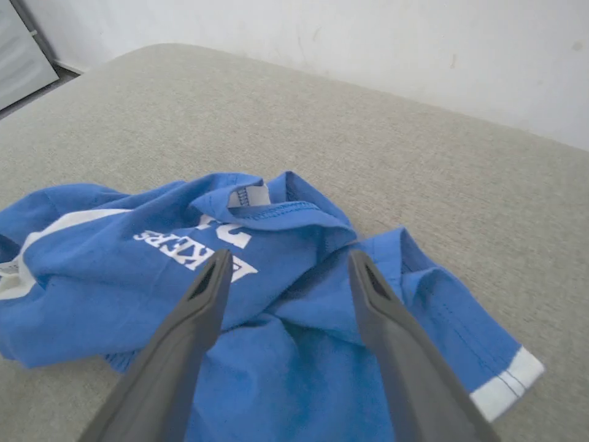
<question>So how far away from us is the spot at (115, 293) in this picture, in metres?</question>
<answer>0.151 metres</answer>
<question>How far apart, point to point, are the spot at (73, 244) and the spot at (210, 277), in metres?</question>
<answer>0.109 metres</answer>
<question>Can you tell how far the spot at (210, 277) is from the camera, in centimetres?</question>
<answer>9.5 centimetres</answer>
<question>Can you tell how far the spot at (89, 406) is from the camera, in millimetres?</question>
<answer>167 millimetres</answer>
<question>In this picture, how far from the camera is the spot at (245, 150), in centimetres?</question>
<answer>28.5 centimetres</answer>
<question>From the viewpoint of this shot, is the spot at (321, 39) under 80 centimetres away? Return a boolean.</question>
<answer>true</answer>
